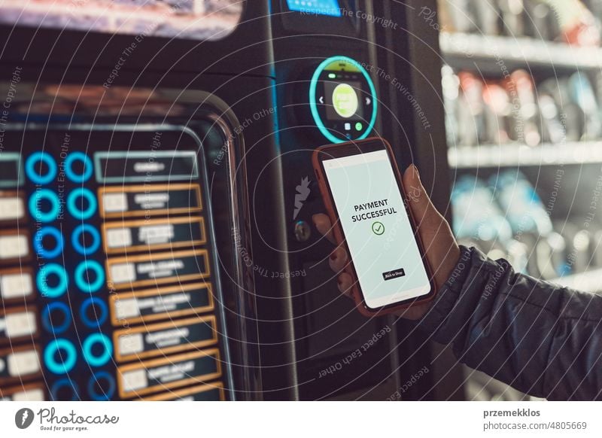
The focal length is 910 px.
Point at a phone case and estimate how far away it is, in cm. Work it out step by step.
Position in the image: (340, 233)
Endpoints: (334, 144), (396, 311)
Size in pixels = √((396 - 334)² + (311 - 144)²) = 178 px
Actual size ≈ 15.4 cm
Distance from the camera = focal length × actual size / size in pixels = 910 × 15.4 / 178 = 78.7 cm
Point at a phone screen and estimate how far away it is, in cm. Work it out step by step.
Position in the image: (377, 228)
Endpoints: (351, 156), (401, 300)
Size in pixels = √((401 - 351)² + (300 - 156)²) = 152 px
Actual size ≈ 13.4 cm
Distance from the camera = focal length × actual size / size in pixels = 910 × 13.4 / 152 = 80.2 cm
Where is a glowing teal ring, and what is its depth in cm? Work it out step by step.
Position in the image: (315, 104)
Endpoints: (334, 56), (346, 141)
Size in pixels = √((346 - 334)² + (141 - 56)²) = 86 px
Actual size ≈ 7.4 cm
Distance from the camera = focal length × actual size / size in pixels = 910 × 7.4 / 86 = 78.3 cm
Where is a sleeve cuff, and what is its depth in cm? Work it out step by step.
Position in the image: (447, 297)
Endpoints: (431, 333), (470, 247)
Size in pixels = √((470 - 431)² + (333 - 247)²) = 94 px
Actual size ≈ 8.6 cm
Distance from the camera = focal length × actual size / size in pixels = 910 × 8.6 / 94 = 83.3 cm
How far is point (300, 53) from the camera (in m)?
0.791
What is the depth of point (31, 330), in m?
0.670
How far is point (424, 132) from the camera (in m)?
0.874
